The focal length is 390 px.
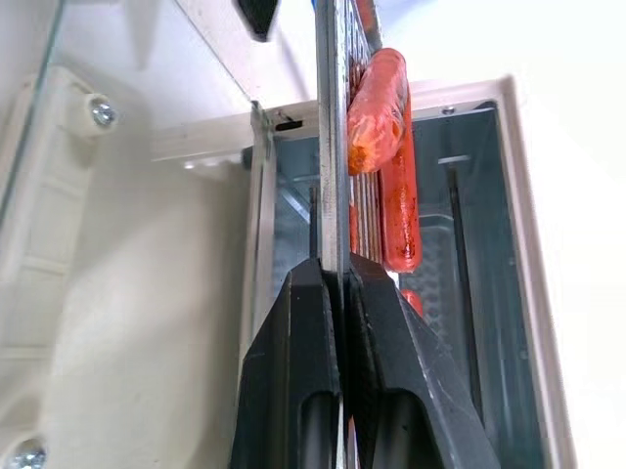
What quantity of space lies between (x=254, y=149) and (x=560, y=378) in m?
0.211

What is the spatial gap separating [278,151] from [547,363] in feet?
0.649

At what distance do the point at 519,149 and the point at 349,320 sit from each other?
186mm

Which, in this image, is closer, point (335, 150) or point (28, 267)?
point (335, 150)

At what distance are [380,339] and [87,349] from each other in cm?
14.1

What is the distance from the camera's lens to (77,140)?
155 mm

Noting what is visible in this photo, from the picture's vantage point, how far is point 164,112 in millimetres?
228

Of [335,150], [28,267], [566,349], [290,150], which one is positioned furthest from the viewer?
[290,150]

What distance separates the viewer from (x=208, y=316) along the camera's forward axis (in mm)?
245

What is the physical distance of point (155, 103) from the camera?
219mm

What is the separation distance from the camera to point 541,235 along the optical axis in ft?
0.649

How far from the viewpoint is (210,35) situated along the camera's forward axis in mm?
287

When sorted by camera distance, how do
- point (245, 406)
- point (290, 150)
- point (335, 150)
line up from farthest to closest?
1. point (290, 150)
2. point (335, 150)
3. point (245, 406)

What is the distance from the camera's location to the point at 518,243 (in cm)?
20.5

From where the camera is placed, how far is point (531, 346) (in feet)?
0.630

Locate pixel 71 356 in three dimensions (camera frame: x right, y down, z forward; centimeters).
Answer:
(-9.1, 4.7, 14.8)

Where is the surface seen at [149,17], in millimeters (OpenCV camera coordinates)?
(-92, -127, 223)

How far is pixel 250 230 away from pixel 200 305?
0.056 metres

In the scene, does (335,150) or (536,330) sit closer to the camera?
(335,150)

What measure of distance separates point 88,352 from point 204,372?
0.089 metres

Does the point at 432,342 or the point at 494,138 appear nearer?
the point at 432,342

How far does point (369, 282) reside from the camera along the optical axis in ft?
0.244

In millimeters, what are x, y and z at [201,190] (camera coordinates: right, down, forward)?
(-70, -30, 258)
